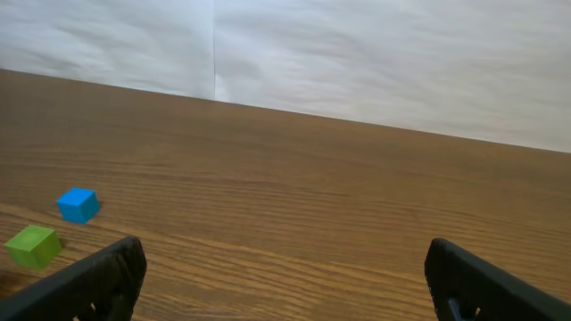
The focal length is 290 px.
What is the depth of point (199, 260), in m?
0.297
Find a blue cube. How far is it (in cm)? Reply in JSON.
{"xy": [78, 203], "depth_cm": 31.1}
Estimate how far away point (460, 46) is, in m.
0.520
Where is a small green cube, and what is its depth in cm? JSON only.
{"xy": [34, 245], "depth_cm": 25.9}
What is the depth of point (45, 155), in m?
0.419
